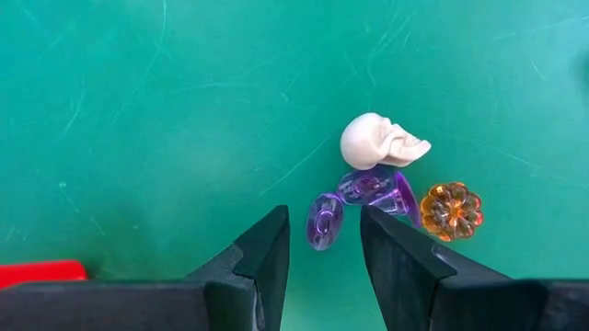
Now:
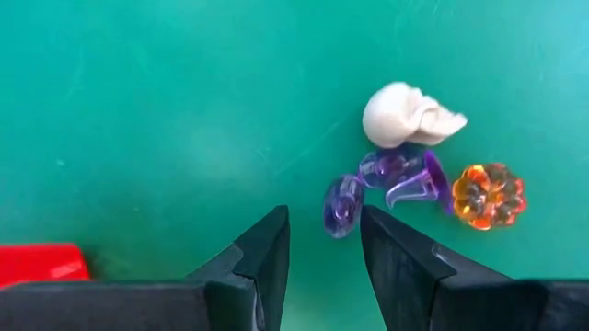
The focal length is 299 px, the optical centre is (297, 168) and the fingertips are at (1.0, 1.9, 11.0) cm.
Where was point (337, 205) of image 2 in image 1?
[318, 221]
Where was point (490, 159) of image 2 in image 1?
[451, 179]
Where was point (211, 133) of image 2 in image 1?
[205, 154]
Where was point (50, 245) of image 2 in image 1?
[54, 263]
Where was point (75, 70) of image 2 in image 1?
[76, 97]
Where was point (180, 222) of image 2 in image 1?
[176, 237]
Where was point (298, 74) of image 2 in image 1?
[284, 102]
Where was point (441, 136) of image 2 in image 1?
[408, 160]
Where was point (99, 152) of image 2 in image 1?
[99, 174]
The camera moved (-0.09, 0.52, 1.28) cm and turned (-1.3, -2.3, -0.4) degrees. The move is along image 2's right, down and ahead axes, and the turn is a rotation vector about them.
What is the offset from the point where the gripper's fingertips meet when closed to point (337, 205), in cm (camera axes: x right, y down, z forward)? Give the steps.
Same point in image 1: (318, 221)
Lens distortion: small
With the camera's turn undone = (318, 221) rotated by (1.3, 2.3, 0.4) degrees = (330, 214)
Parallax in y = 214 - 205 = 9 px, too small to triangulate
Depth by eye ≈ 10.7 cm
Right of the camera = (x - centre x) * depth / focal length = (337 - 297) * 10.7 / 299 = 1.4 cm
Down from the camera = (y - centre y) * depth / focal length = (205 - 168) * 10.7 / 299 = 1.3 cm
Offset = (right, down, depth) - fingertips = (1.4, 1.3, 10.7) - (1.0, 1.9, 11.0) = (0.4, -0.6, -0.3) cm
Between the fingers? yes
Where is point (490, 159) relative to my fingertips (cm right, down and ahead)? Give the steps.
Same point in image 1: (451, 179)
Lens distortion: small
With the camera's turn undone = (451, 179) rotated by (1.3, 2.3, 0.4) degrees = (466, 174)
Parallax in x = 466 - 490 = -24 px
Pixels from centre = 466 - 297 = 169 px
Depth = (focal length * move right - pixels from centre * move ahead) / parallax = (299 * (-0.09) - 169 * 1.28) / (-24) = (-26.91 - 216.32) / (-24) = -243.23 / (-24) = 10.1 cm
Right of the camera = (x - centre x) * depth / focal length = (490 - 297) * 10.1 / 299 = 6.5 cm
Down from the camera = (y - centre y) * depth / focal length = (159 - 168) * 10.1 / 299 = -0.3 cm
Offset = (right, down, depth) - fingertips = (6.5, -0.3, 10.1) - (1.0, 1.9, 11.0) = (5.5, -2.2, -0.9) cm
Between the fingers? no
